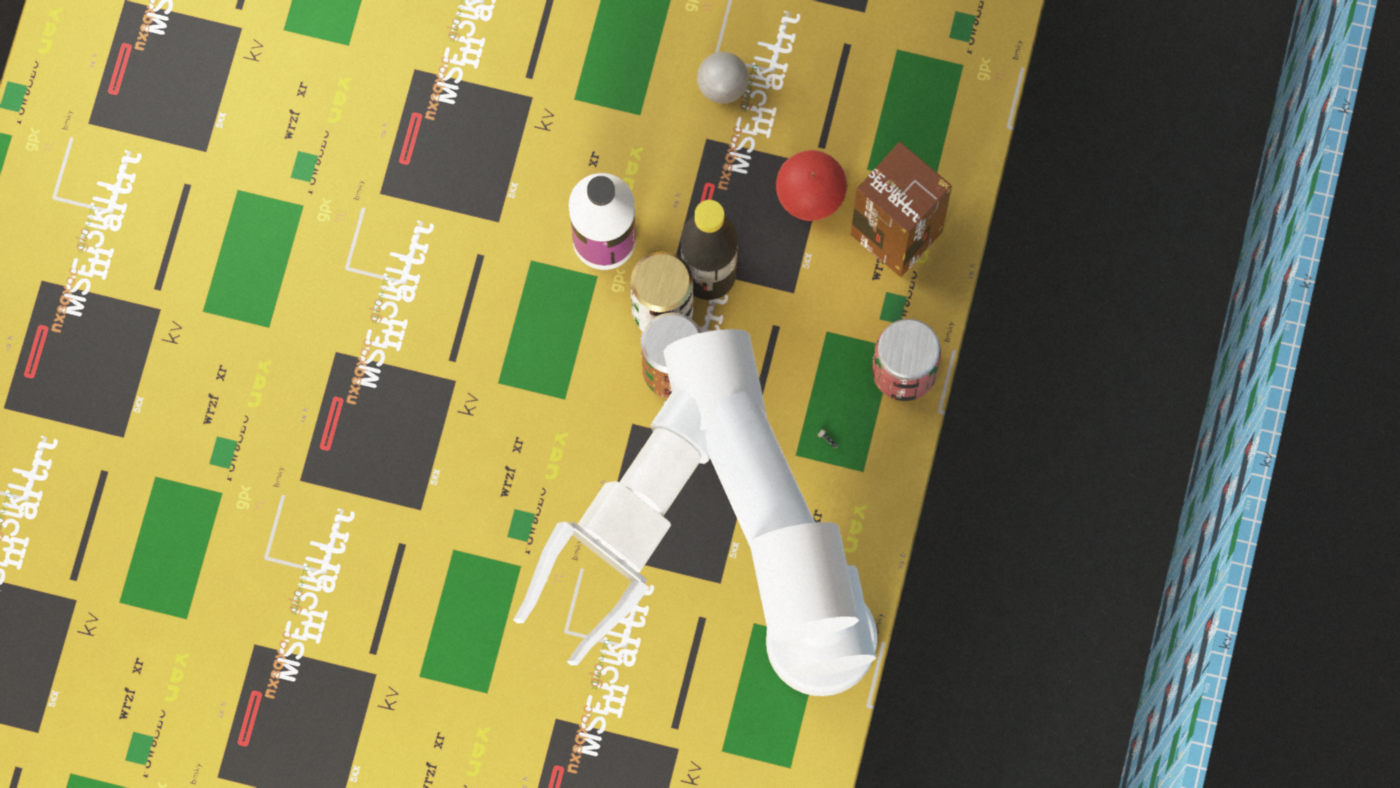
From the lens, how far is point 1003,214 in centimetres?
530.4

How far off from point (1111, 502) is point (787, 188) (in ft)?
2.752

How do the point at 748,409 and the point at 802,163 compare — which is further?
the point at 802,163

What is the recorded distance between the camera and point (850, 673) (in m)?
4.476

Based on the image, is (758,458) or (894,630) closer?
(758,458)

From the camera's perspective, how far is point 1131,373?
5.255 metres

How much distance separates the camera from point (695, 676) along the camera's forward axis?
4510 mm

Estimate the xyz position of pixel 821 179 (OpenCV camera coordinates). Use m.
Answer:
(0.131, -0.231, 4.569)

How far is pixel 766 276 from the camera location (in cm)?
461.6

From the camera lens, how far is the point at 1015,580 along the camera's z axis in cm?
519.2

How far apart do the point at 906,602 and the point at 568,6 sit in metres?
0.934

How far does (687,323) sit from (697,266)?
6.2cm

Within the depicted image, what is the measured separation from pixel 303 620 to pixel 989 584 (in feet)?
3.362

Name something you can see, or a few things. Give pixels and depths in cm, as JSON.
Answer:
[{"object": "ball", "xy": [723, 77], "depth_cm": 461.2}, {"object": "bottle", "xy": [710, 251], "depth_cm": 445.3}]

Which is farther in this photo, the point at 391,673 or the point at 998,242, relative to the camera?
the point at 998,242

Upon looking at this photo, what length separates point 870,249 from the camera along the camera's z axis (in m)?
4.613

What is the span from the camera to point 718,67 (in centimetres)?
461.4

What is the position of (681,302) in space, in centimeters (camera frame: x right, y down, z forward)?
(-2.0, -9.7, 448.5)
